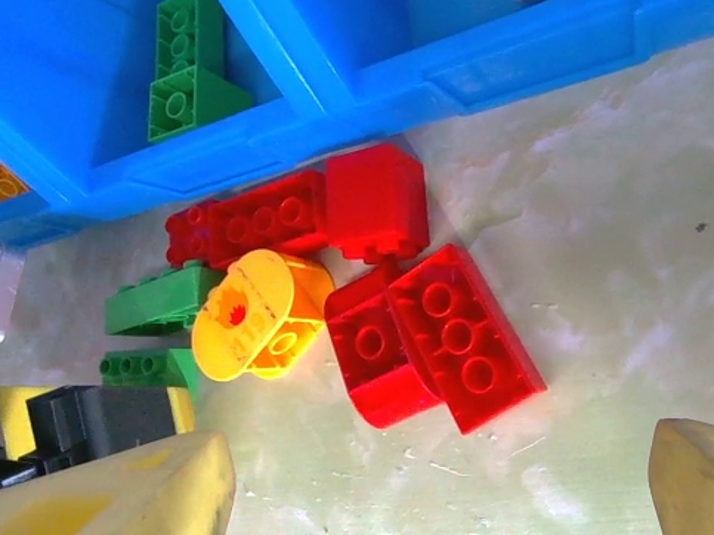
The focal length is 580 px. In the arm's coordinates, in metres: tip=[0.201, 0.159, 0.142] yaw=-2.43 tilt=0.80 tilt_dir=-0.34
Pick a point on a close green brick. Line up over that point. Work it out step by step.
Close green brick: at (191, 19)
Going straight down, the gripper lands at: (607, 402)
Offset right in the image ~ -0.196 m
Offset up in the image ~ 0.200 m
Image right, in the arm's axes = (cos(yaw), sin(yaw)) = (cos(-2.43), sin(-2.43)) = (-0.757, -0.653)
Image up, in the arm's axes = (-sin(yaw), cos(yaw)) = (0.653, -0.757)
Move = offset right * image right + offset up * image up = -0.196 * (-0.757, -0.653) + 0.200 * (0.653, -0.757) = (0.279, -0.023) m
New position = tip + move = (0.201, 0.159) + (0.279, -0.023) = (0.480, 0.136) m
Length of the move = sqrt(0.279**2 + (-0.023)**2) = 0.280 m
Already lined up (within 0.02 m)? 0.280 >= 0.02, so no
